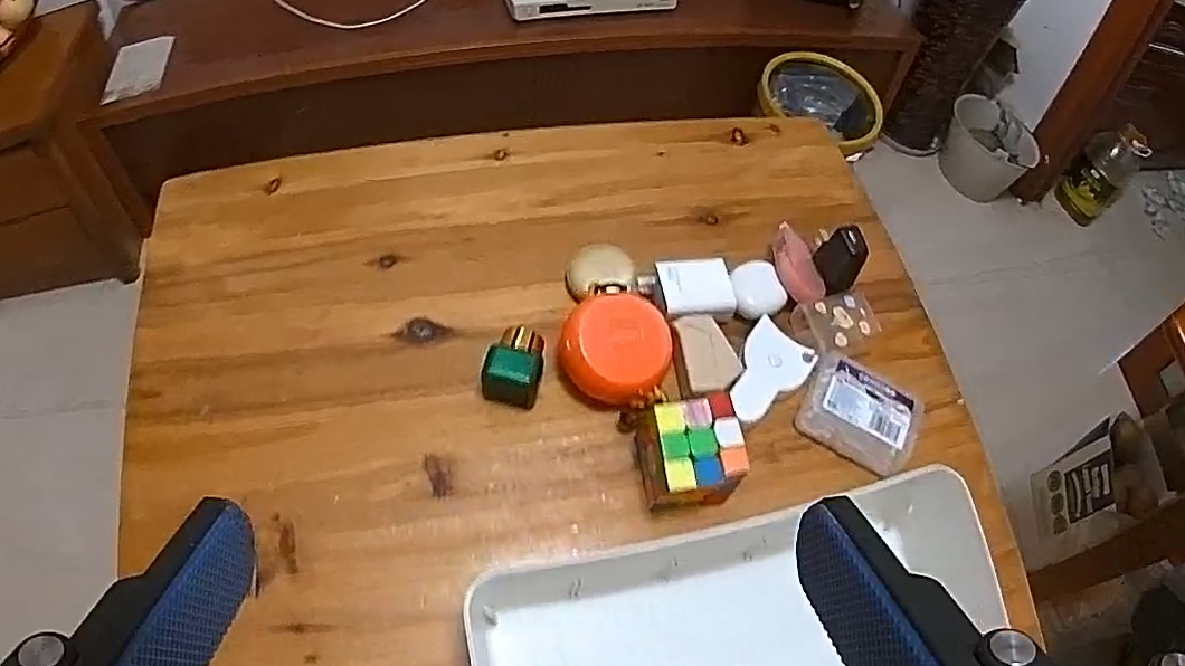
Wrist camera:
What 3D move in camera directions (left/right, up/down, forward/back) takes the orange round lid located at 613,339 to the position of the colour cube located at 693,445? In cm, please. No need to be exact.
4 centimetres right, 6 centimetres down and 5 centimetres back

Would you say the orange round lid located at 613,339 is narrower than 17 centimetres? (yes/no)
yes

